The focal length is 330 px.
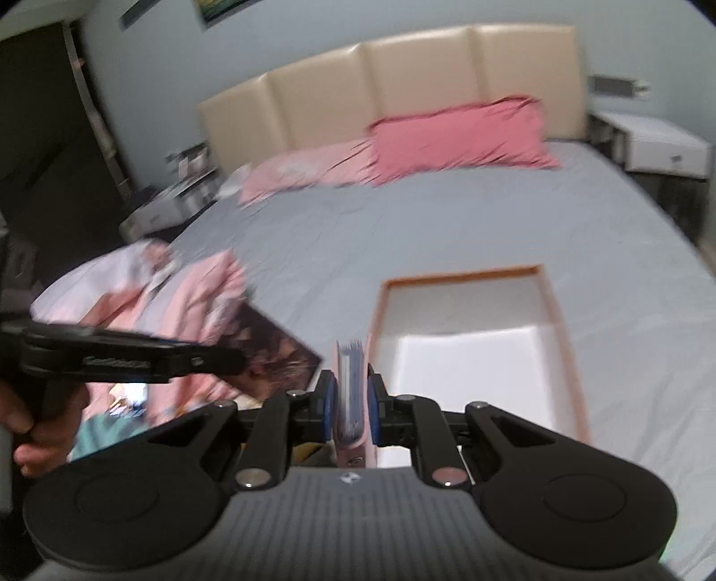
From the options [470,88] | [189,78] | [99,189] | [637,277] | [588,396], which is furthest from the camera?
[99,189]

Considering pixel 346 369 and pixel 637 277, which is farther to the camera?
pixel 637 277

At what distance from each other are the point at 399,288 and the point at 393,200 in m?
0.583

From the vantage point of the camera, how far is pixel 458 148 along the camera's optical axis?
1071 mm

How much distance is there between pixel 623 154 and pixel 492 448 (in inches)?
52.98

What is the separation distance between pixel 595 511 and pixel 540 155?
1214mm

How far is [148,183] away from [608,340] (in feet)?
8.314

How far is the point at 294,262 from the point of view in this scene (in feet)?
2.701

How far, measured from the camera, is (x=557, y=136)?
1.108 metres

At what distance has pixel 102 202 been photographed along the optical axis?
1632 mm

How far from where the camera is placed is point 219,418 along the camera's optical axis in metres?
0.078

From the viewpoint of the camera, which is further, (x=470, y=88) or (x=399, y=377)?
(x=470, y=88)

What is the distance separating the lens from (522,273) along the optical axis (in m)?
0.405

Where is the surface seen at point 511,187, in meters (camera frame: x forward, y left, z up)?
(0.849, -0.449, 0.325)

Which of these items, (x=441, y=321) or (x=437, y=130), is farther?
(x=437, y=130)

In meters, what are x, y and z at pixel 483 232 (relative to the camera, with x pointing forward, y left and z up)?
(0.708, -0.291, 0.155)

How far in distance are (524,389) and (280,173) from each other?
1292 mm

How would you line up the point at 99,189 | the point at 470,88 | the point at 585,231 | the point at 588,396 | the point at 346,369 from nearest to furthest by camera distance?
the point at 346,369 < the point at 588,396 < the point at 585,231 < the point at 470,88 < the point at 99,189

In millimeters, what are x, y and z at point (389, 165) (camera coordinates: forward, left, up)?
(1141, -125, 491)

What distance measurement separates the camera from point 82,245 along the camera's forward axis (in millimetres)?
1522

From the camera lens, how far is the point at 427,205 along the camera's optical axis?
2.886 feet

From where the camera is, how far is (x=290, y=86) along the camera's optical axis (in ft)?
4.192

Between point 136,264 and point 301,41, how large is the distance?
1269 millimetres
